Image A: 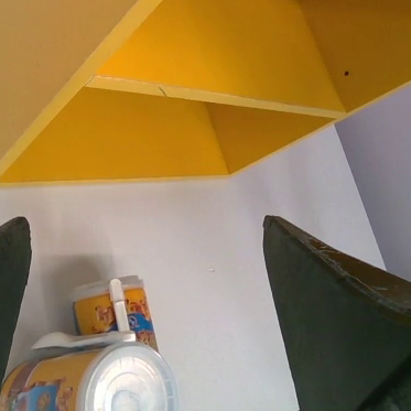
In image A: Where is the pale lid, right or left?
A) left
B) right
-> A)
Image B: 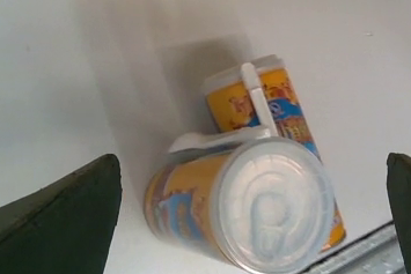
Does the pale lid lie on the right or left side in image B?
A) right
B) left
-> A)
